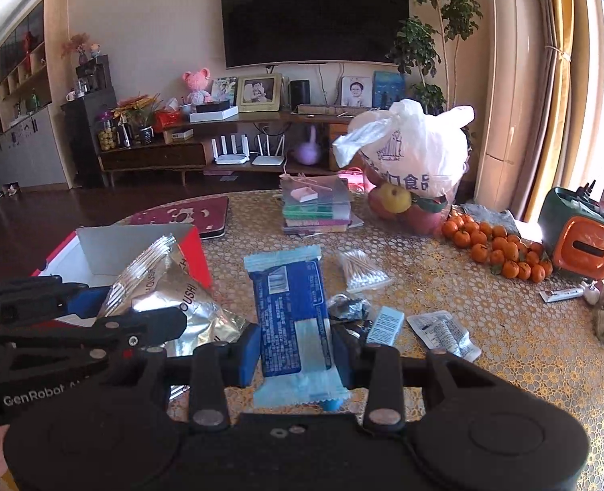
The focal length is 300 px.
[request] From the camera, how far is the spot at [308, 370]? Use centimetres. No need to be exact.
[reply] The spot at [308, 370] sits about 13 centimetres away.
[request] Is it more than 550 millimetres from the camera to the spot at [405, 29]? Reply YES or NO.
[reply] YES
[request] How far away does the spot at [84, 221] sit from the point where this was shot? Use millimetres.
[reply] It's 1827 millimetres away.
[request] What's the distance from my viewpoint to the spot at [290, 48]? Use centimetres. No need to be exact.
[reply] Estimated at 163 centimetres.
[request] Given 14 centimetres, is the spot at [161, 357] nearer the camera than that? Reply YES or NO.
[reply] YES
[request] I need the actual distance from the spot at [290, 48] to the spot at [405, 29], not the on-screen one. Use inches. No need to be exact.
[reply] approx 30 inches
